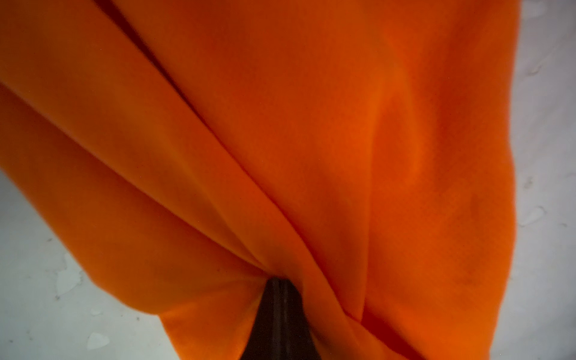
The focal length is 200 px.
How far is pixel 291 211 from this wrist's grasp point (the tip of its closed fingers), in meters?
0.038

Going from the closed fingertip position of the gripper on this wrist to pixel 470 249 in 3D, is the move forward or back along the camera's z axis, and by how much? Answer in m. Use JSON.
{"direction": "back", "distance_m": 0.019}

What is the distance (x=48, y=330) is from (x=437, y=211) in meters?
0.204

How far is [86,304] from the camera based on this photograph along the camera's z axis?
0.105 meters

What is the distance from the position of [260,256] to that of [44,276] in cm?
10.9

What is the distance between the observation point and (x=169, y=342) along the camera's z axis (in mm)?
115

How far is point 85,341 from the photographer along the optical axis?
0.116m

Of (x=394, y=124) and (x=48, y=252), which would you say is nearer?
(x=394, y=124)

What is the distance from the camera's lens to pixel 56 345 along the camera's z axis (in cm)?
11.7

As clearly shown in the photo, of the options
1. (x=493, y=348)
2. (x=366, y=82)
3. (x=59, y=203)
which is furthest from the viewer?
(x=493, y=348)

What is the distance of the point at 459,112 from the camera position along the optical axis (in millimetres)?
63

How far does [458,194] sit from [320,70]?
0.202 feet

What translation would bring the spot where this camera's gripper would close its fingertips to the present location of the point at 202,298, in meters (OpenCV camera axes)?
(-0.041, 0.006, 0.005)

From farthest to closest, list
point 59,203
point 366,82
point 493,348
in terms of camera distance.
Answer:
1. point 493,348
2. point 59,203
3. point 366,82

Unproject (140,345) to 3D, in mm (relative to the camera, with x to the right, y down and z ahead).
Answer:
(-83, 91, 117)

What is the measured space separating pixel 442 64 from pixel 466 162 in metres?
0.030

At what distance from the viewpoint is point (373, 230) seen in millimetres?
79

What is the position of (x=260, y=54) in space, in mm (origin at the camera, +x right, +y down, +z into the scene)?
(-7, -36, 64)

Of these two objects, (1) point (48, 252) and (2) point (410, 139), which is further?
(1) point (48, 252)

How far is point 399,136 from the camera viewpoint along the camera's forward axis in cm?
6.6

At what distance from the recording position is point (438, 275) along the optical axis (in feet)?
0.262

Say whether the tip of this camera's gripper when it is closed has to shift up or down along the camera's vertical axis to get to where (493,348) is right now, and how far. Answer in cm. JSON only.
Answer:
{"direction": "down", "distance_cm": 3.6}

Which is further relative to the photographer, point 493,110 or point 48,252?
point 48,252

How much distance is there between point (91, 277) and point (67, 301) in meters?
0.028

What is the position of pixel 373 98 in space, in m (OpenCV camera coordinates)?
(0.028, -0.023, 0.063)

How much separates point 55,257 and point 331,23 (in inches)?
5.85

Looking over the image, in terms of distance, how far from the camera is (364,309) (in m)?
0.094
